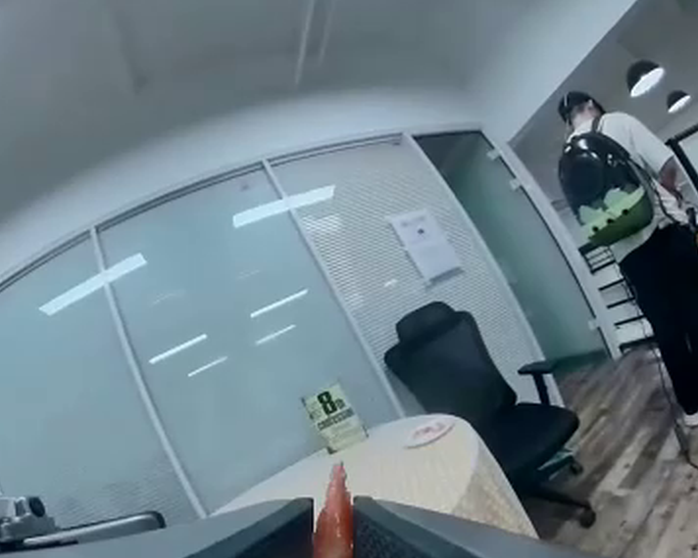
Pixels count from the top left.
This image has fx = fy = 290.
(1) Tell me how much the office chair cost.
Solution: Can't tell from the photo.
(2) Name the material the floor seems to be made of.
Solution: Wood or wood-look planks.
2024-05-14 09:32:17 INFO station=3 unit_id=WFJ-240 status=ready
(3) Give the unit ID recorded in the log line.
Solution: WFJ-240
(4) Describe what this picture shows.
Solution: A tilted view of an office shows a gripper holding a reddish-orange object near a cloth-covered table, with a swivel chair, glass partitions and a person wearing a backpack.
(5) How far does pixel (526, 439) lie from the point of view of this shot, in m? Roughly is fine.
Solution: 0.9
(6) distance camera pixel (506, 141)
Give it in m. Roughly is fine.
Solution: 2.6
